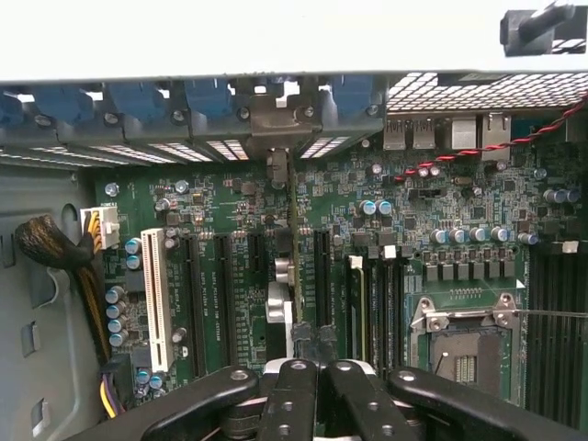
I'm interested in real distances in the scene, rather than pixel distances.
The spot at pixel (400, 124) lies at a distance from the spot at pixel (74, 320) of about 21.7 cm.
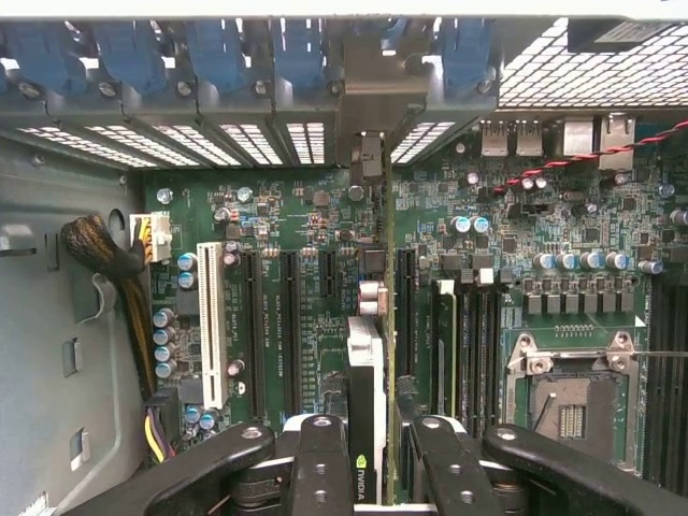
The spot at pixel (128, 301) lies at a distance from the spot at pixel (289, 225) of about 8.8 cm.
